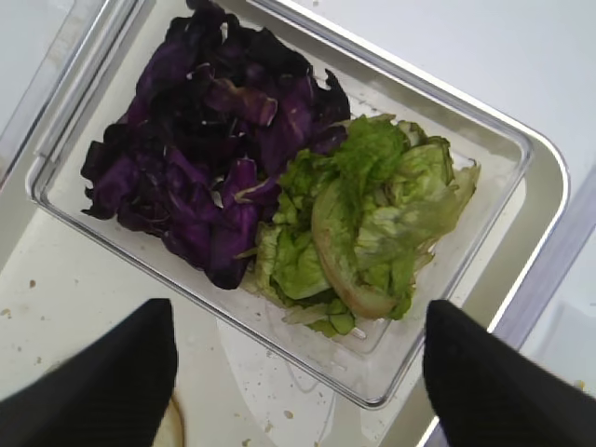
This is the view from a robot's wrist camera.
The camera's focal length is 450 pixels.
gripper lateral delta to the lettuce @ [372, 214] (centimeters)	right by 3.4
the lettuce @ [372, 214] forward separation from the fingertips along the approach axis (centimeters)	9.5
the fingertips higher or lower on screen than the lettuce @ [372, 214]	lower
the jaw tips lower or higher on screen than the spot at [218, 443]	higher
